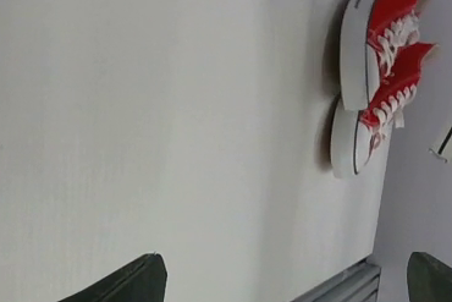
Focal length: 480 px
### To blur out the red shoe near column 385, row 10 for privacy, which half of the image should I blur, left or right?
right

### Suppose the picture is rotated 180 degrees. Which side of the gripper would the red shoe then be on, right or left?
left

